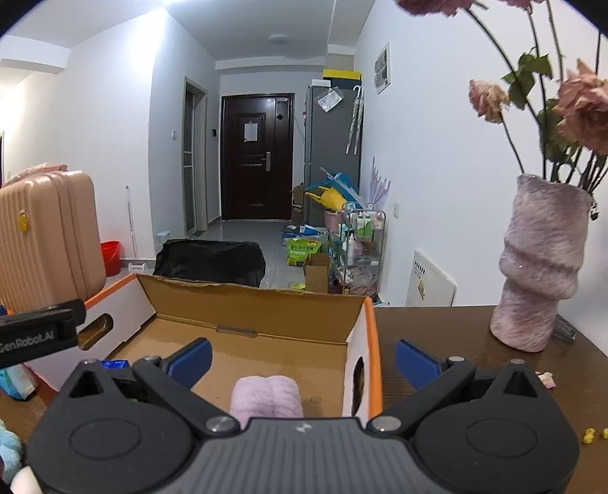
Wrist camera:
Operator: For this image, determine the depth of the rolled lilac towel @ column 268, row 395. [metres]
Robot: 0.20 m
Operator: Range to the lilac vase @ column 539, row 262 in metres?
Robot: 0.27 m
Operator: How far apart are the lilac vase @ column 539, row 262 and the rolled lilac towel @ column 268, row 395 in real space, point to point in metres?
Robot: 0.35 m
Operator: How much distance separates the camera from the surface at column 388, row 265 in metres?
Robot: 1.79 m
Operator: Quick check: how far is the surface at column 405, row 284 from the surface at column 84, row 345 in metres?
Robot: 1.45 m
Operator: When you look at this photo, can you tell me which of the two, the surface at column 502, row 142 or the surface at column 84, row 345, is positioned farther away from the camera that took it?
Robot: the surface at column 502, row 142
